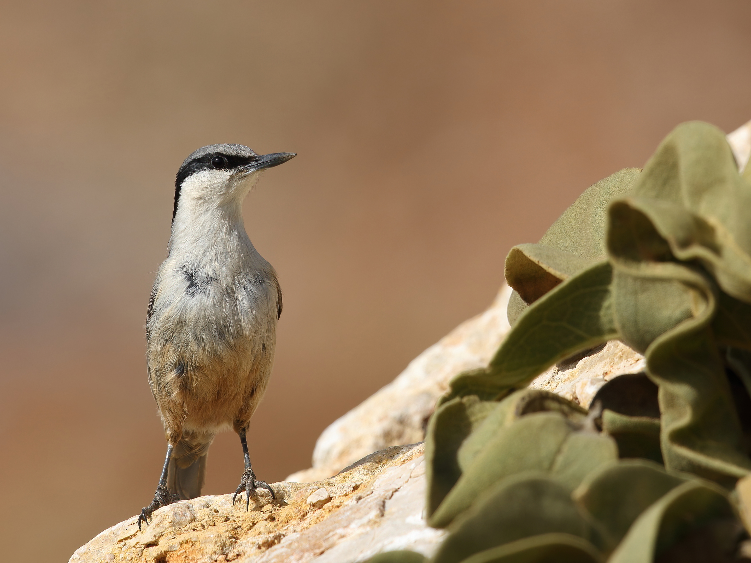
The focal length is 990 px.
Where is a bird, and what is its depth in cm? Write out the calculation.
Pixel: (211, 321)
Edge pixels: (195, 496), (226, 143)
Size in the image = √((226 − 195)² + (496 − 143)²) = 354 px
Actual size ≈ 12.5 cm
Distance = focal length × actual size ÷ size in the image = 990 × 12.5 ÷ 354 = 35.0 cm
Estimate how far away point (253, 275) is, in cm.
34.8
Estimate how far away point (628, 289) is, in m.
0.164
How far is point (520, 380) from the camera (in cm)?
17.3
